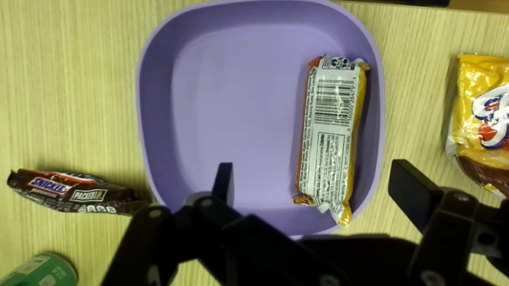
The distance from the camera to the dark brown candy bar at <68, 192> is 10.2 in.
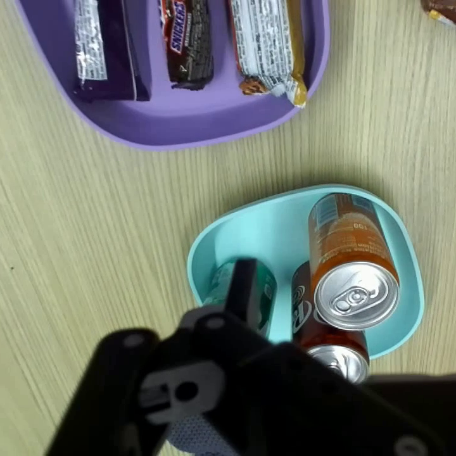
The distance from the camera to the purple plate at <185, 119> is 13.4 in.
